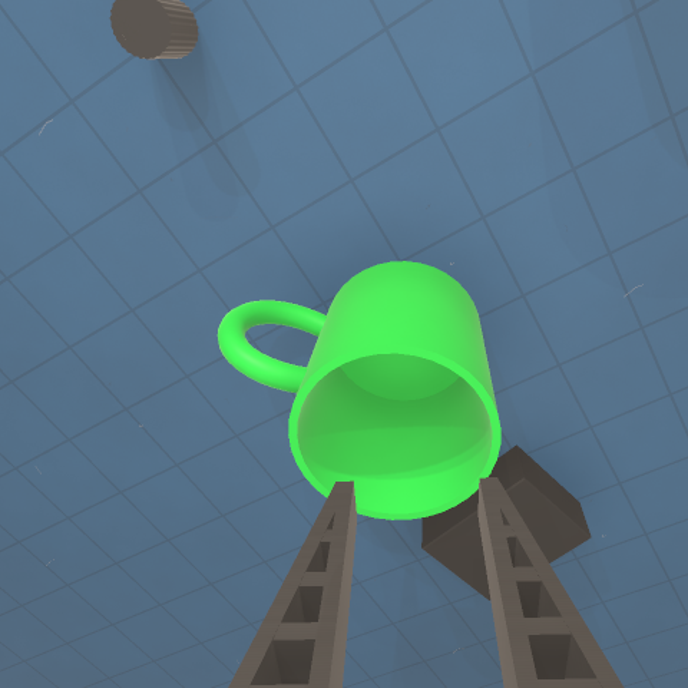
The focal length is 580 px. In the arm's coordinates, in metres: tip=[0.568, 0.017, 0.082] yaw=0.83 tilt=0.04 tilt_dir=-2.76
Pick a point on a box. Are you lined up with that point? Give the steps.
Box: at (533, 503)
Where the gripper would land: (421, 290)
Gap right in the picture: about 0.053 m
Gap up in the picture: about -0.104 m
Picture right, in the arm's axes = (cos(yaw), sin(yaw)) = (cos(0.83), sin(0.83)) = (0.675, 0.738)
Picture up, in the arm's axes = (-sin(yaw), cos(yaw)) = (-0.738, 0.675)
Move = gap right * picture right + gap up * picture up = 0.053 * (0.675, 0.738) + (-0.104) * (-0.738, 0.675) = (0.113, -0.031) m
Target = tip + move = (0.568, 0.017) + (0.113, -0.031) = (0.681, -0.014) m
Length of the move = sqrt(0.113^2 + (-0.031)^2) = 0.117 m
Lined up (within 0.02 m)? 0.117 >= 0.02, so no
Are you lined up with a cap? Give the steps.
Cap: at (154, 27)
Where the gripper would land: (421, 290)
Gap right in the picture: about -0.089 m
Gap up in the picture: about 0.106 m
Picture right, in the arm's axes = (cos(yaw), sin(yaw)) = (cos(0.83), sin(0.83)) = (0.675, 0.738)
Picture up, in the arm's axes = (-sin(yaw), cos(yaw)) = (-0.738, 0.675)
Move = gap right * picture right + gap up * picture up = -0.089 * (0.675, 0.738) + 0.106 * (-0.738, 0.675) = (-0.138, 0.006) m
Target = tip + move = (0.568, 0.017) + (-0.138, 0.006) = (0.430, 0.023) m
Length of the move = sqrt((-0.138)^2 + 0.006^2) = 0.138 m
Lined up (within 0.02 m)? 0.138 >= 0.02, so no
